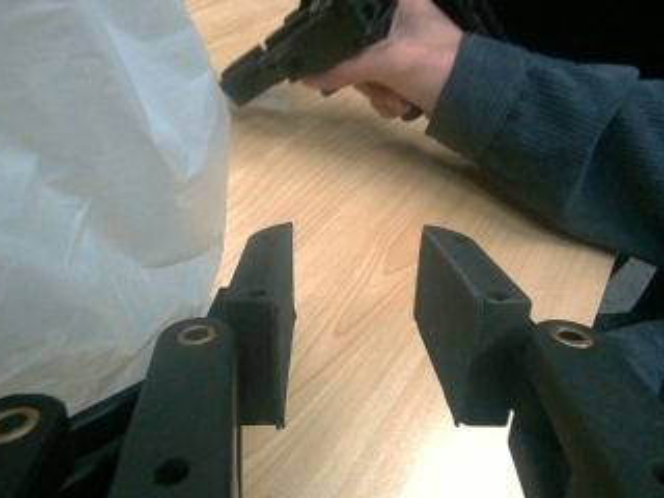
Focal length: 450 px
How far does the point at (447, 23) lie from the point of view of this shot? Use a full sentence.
The point at (447, 23) has a depth from the camera of 30.2 centimetres.
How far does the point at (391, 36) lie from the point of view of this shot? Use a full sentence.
The point at (391, 36) has a depth from the camera of 29.2 centimetres.
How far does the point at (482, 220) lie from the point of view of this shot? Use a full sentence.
The point at (482, 220) has a depth from the camera of 34.5 centimetres.
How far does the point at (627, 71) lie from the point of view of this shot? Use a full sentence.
The point at (627, 71) has a depth from the camera of 29.5 centimetres.
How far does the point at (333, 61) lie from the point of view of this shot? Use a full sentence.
The point at (333, 61) has a depth from the camera of 28.0 centimetres.
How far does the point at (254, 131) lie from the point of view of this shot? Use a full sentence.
The point at (254, 131) has a depth from the camera of 36.1 centimetres.
